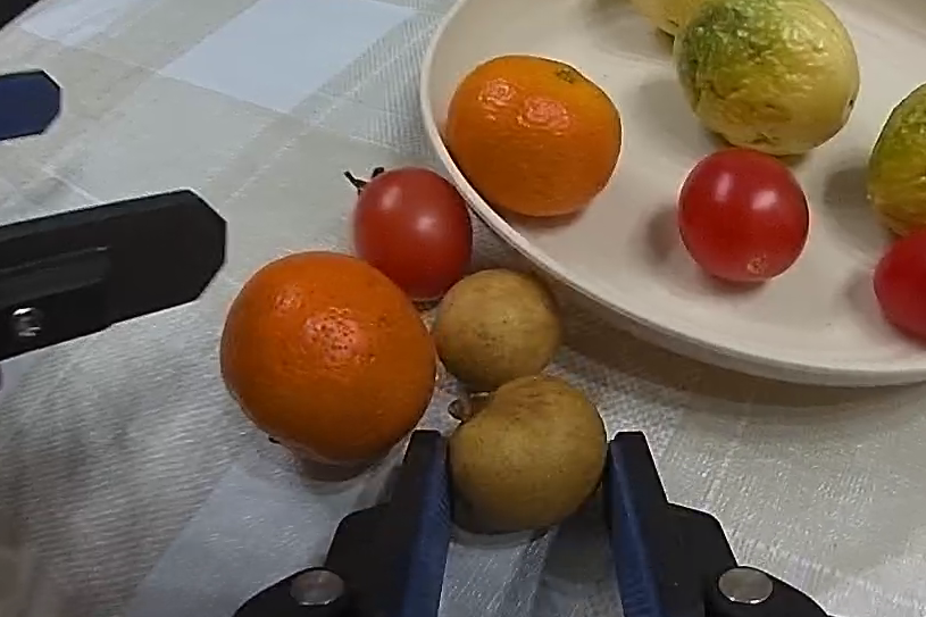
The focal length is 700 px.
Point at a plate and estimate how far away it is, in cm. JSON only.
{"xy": [811, 323], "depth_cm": 15.1}
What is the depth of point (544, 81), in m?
0.15
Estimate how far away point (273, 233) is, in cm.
18.0
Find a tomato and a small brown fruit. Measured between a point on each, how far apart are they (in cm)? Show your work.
Tomato: pixel (742, 210), depth: about 14.2 cm
Small brown fruit: pixel (527, 456), depth: about 11.0 cm
Difference across the image: about 6.3 cm
Depth difference = 14.2 - 11.0 = 3.2 cm
Total distance = sqrt(difference across the image^2 + depth difference^2) = sqrt(6.3^2 + 3.2^2) = 7.1 cm
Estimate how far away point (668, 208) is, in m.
0.18
